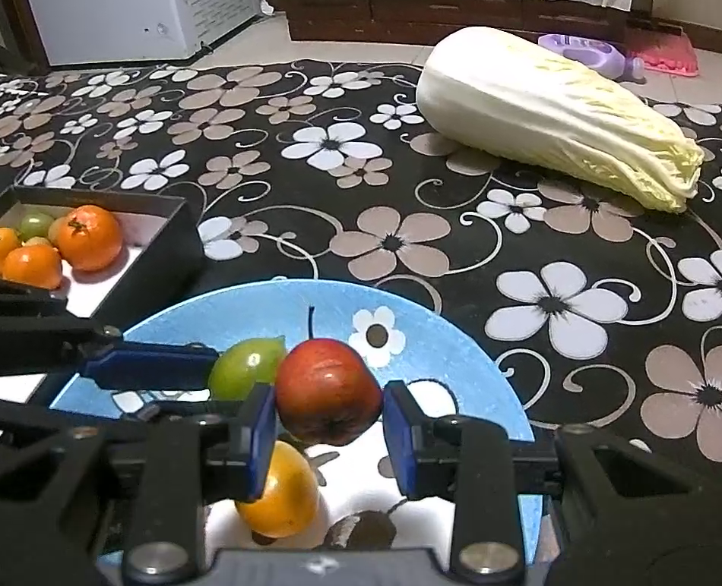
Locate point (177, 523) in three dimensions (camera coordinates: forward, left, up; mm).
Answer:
(63, 22, -29)

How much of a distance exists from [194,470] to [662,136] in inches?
12.90

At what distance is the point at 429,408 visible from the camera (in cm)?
23.3

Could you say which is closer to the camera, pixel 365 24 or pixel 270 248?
pixel 270 248

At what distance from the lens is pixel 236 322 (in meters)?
0.263

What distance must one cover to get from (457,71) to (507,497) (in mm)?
323

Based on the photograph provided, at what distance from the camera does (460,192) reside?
359 millimetres

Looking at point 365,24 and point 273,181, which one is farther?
point 365,24

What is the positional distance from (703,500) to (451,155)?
13.95 inches

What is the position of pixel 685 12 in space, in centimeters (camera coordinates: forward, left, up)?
(158.2, -117.8, 96.8)

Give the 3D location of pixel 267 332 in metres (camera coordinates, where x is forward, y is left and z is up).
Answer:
(0.263, 0.044, -0.019)

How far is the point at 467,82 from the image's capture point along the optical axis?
0.341 meters

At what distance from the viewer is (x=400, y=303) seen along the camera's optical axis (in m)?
0.246

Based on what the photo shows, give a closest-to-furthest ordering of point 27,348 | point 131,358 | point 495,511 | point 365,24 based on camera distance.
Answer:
point 495,511
point 27,348
point 131,358
point 365,24

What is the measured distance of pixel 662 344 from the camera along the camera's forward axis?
0.835ft

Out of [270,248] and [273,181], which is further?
[273,181]

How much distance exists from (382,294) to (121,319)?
0.130 m

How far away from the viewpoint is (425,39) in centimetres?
167.7

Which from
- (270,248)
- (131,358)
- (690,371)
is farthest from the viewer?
(270,248)

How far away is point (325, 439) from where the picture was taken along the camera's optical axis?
0.143m

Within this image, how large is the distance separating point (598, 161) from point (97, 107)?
50.2 cm

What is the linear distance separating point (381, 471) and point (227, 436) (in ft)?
0.417

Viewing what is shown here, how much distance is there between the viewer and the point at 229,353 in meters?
0.210
